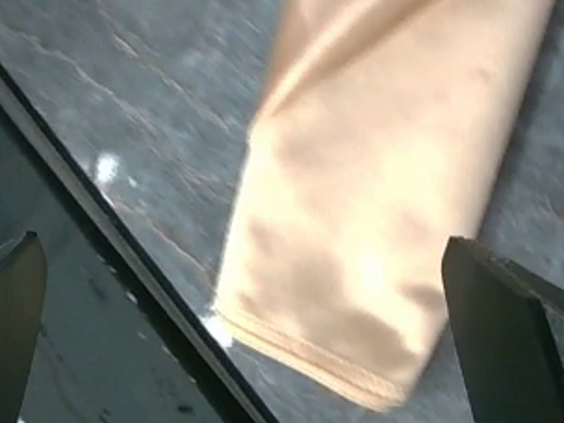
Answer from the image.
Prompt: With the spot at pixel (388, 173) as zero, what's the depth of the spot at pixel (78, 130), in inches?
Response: approximately 3.9 inches

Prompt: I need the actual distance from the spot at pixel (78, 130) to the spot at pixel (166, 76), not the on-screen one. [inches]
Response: approximately 2.4 inches

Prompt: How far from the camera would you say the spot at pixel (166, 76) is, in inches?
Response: approximately 12.3 inches

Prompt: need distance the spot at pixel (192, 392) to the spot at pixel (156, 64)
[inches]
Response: approximately 5.9 inches

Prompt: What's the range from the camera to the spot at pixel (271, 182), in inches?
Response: approximately 10.5 inches

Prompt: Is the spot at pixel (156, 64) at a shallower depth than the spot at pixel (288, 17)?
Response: no

